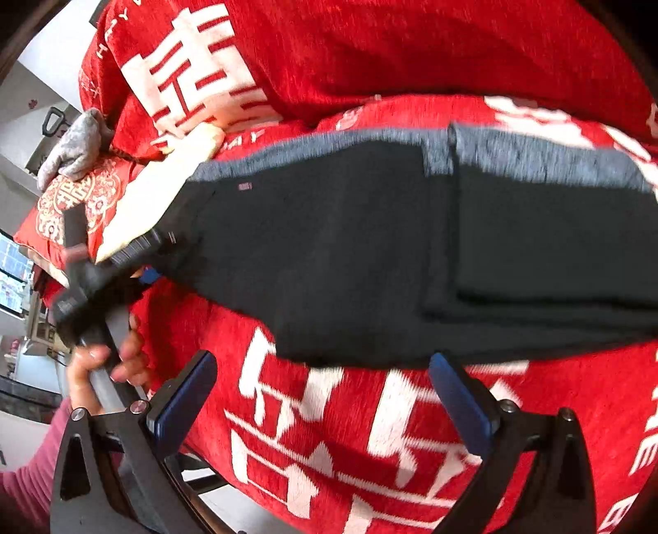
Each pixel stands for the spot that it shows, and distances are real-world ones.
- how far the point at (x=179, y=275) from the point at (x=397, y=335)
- 9.1 in
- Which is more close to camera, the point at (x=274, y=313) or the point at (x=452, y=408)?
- the point at (x=452, y=408)
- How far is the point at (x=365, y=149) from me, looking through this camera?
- 7.9 in
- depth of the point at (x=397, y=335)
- 4.8 in
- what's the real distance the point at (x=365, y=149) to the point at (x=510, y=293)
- 6.7 in
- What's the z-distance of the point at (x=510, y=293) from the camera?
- 3.4 in
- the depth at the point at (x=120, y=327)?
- 6.6 in
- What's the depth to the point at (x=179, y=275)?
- 9.7 in
